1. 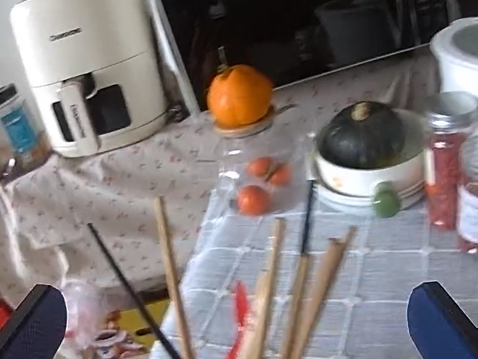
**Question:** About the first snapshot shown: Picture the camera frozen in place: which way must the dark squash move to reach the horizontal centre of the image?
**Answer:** left

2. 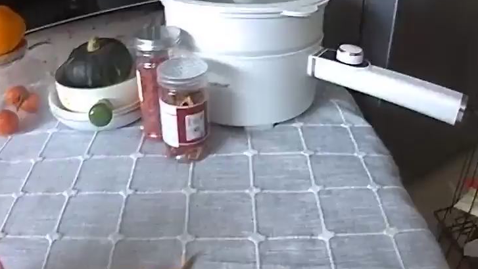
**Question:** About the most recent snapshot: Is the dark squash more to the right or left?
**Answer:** left

